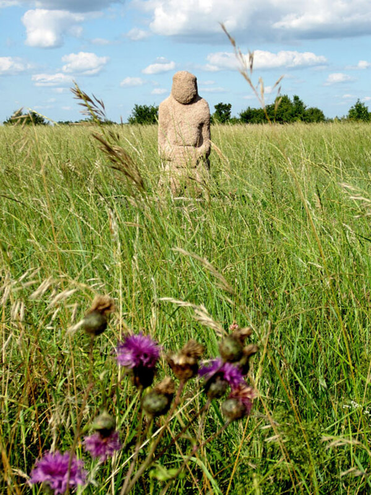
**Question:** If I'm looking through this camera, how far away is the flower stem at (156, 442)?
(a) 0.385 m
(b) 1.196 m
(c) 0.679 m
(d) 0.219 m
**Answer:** c

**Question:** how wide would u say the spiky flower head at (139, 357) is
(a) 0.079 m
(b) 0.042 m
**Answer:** b

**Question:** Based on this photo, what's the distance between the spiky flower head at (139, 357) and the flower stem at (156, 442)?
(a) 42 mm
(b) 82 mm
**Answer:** b

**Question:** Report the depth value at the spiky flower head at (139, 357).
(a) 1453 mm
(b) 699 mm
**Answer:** b

